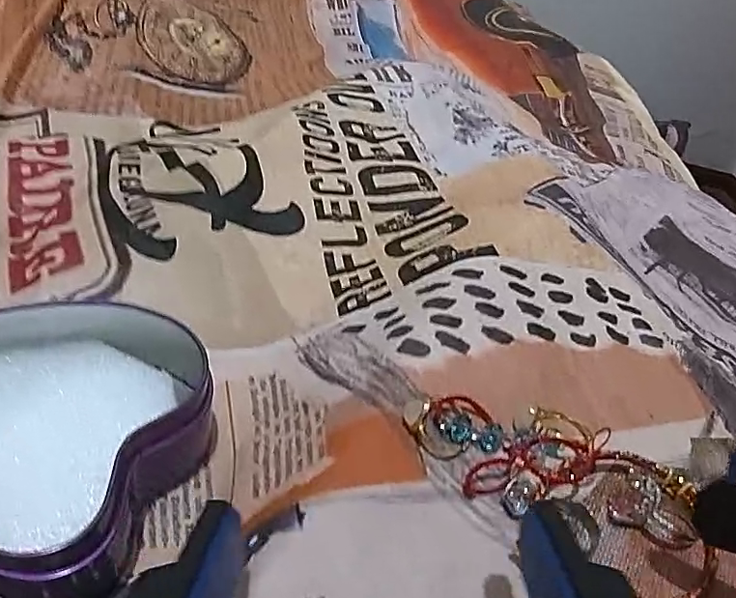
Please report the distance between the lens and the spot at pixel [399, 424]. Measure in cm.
The spot at pixel [399, 424] lies at roughly 16.8 centimetres from the camera.

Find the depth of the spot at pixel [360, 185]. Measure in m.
The spot at pixel [360, 185] sits 0.324 metres from the camera.

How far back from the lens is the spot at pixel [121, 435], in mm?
The estimated depth of the spot at pixel [121, 435] from the camera is 166 millimetres.

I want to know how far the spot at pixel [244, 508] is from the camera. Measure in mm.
The spot at pixel [244, 508] lies at roughly 161 millimetres from the camera.

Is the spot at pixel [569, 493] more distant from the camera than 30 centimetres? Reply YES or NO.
NO

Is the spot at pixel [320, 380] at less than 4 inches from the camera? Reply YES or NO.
NO

